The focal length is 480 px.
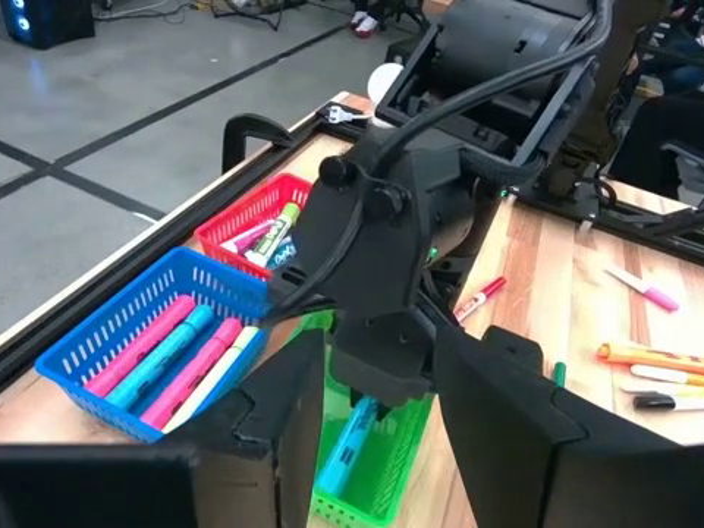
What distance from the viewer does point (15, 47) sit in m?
2.917

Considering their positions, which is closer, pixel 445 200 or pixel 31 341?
pixel 445 200

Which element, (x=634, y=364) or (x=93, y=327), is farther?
(x=634, y=364)

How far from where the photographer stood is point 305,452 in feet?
0.261

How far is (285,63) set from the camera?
3.471 m

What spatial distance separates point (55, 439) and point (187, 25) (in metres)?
4.158

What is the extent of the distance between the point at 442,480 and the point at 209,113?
2680 millimetres

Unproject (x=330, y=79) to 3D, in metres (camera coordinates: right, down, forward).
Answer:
(-0.155, -1.304, 3.366)

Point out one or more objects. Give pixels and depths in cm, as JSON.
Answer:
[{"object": "blue plastic tray", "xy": [132, 345], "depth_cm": 36.9}, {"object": "red plastic tray", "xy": [253, 220], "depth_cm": 50.1}]

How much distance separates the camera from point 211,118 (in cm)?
263.3

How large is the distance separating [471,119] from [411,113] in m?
0.029

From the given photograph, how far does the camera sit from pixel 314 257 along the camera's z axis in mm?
214

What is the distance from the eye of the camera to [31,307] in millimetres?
1446

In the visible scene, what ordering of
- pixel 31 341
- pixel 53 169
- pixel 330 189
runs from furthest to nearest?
1. pixel 53 169
2. pixel 31 341
3. pixel 330 189

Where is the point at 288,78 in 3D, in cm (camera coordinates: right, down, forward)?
(-44.2, -127.6, 325.9)

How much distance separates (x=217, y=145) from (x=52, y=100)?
0.955m

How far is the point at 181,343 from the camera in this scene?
0.382 metres

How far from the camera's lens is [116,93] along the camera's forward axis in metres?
2.668
